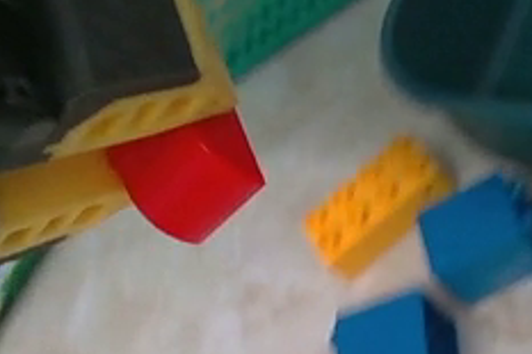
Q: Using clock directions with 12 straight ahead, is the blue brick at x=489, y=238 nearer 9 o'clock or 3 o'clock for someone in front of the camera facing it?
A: 9 o'clock
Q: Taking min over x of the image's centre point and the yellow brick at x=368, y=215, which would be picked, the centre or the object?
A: the centre
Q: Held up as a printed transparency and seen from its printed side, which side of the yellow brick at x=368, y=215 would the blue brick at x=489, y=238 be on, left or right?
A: right
